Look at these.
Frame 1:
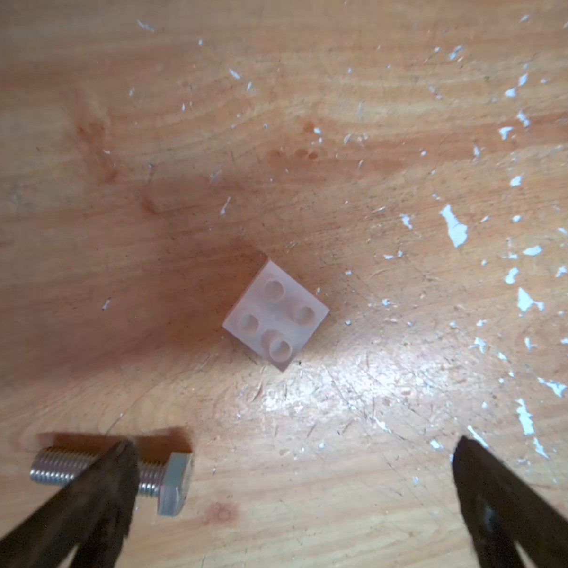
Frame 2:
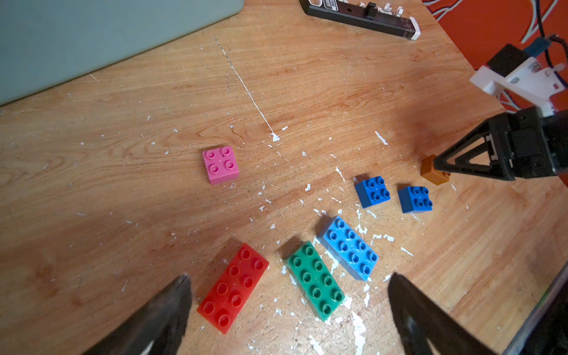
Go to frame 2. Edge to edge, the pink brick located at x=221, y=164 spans 1.3 inches.
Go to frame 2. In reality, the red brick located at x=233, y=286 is 1.2 inches wide.
